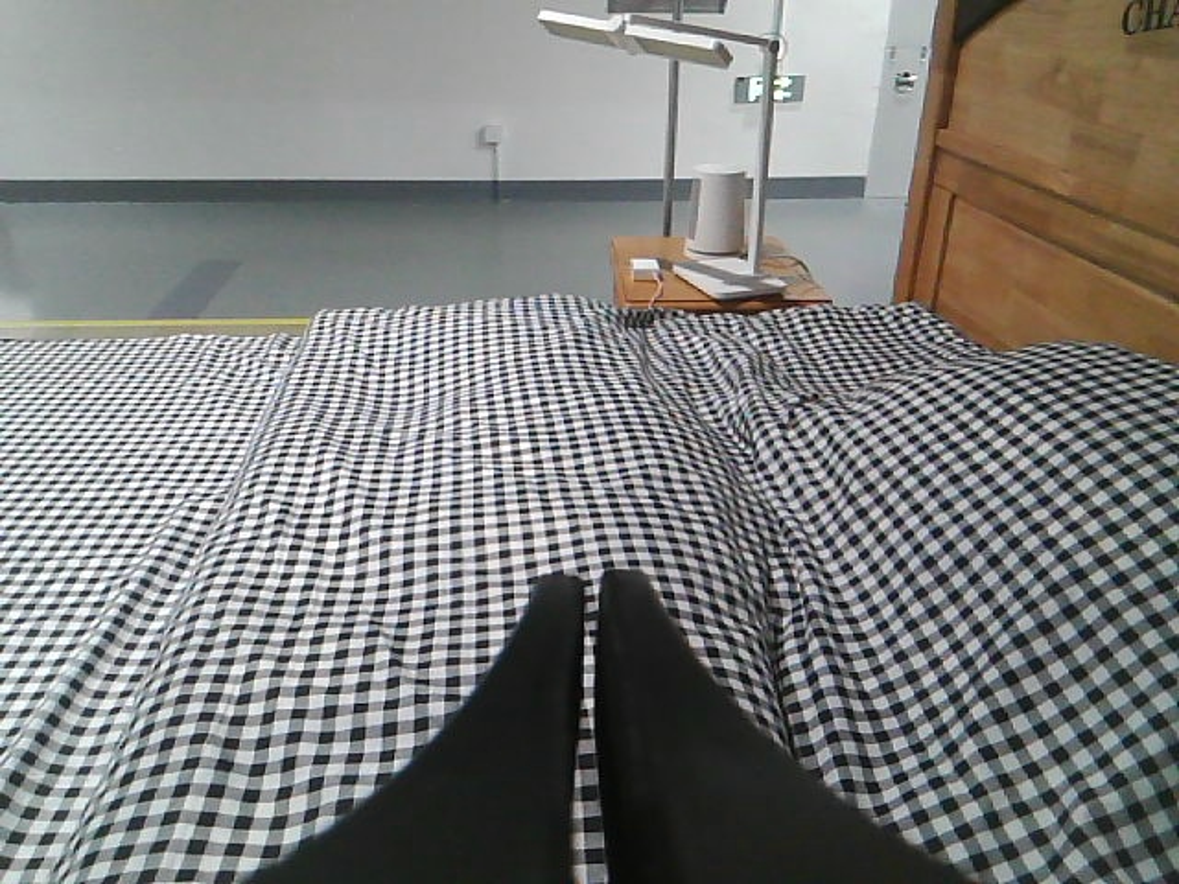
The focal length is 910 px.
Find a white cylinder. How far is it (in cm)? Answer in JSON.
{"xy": [719, 188], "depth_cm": 187.9}
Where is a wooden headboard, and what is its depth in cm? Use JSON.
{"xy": [1041, 225], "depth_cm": 120.3}
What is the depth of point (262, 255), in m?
3.71
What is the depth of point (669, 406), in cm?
108.9
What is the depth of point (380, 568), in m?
0.79
